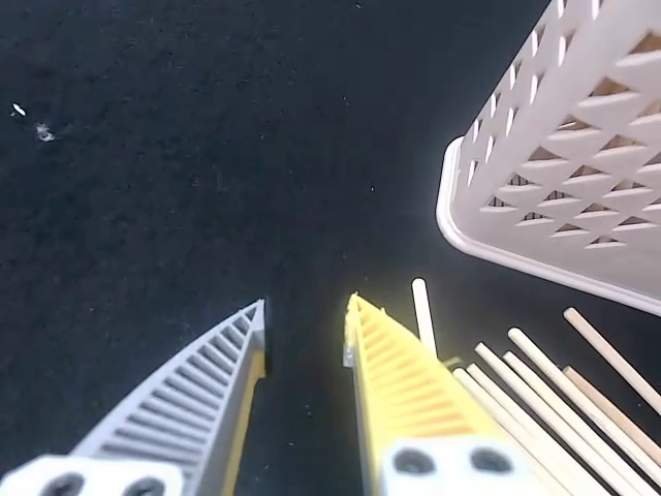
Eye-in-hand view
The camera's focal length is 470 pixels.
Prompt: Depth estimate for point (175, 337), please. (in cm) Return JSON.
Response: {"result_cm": 17.4}

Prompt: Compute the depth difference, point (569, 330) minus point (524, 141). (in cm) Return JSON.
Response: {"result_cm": 3.7}

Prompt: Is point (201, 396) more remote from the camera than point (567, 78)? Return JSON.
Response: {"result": false}

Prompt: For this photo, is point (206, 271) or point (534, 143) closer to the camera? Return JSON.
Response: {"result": "point (534, 143)"}

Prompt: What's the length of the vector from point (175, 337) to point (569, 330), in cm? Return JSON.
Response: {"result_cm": 16.5}

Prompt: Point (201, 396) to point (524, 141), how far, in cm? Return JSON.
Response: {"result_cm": 13.9}

